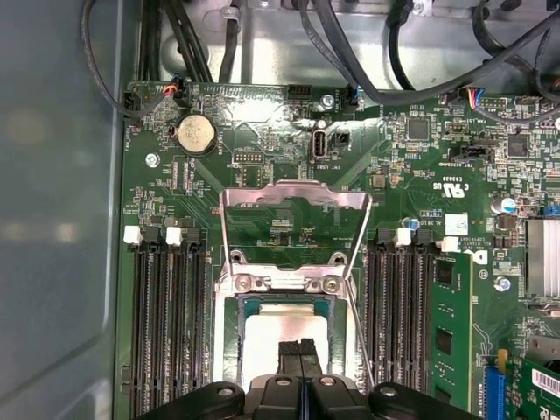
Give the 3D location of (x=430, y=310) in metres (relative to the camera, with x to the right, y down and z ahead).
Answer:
(0.081, 0.051, 0.183)

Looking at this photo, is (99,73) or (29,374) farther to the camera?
(99,73)

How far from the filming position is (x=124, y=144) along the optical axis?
0.615 ft

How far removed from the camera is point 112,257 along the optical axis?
180 millimetres

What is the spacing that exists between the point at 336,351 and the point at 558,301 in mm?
127

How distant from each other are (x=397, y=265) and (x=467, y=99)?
9.6cm

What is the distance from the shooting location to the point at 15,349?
0.370 feet

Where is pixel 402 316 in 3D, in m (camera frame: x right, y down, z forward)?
(0.067, 0.055, 0.186)

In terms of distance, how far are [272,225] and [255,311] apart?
4.6 centimetres

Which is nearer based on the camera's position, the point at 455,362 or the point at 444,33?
the point at 455,362

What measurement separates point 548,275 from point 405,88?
12.8cm

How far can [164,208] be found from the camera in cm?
18.7

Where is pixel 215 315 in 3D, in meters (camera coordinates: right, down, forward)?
(-0.033, 0.054, 0.184)

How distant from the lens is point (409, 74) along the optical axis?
20.8 cm

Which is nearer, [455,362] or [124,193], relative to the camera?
[455,362]

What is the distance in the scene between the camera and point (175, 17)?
198 mm

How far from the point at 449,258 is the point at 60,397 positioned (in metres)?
0.184

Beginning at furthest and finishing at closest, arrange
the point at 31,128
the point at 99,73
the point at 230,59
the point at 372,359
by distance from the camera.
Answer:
the point at 230,59 > the point at 372,359 > the point at 99,73 > the point at 31,128

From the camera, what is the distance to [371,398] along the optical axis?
0.103m

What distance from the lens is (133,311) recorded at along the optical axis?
0.181 meters

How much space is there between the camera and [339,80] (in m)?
0.207

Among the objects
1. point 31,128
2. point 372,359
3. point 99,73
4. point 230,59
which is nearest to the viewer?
point 31,128

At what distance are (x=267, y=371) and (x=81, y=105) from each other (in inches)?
6.04
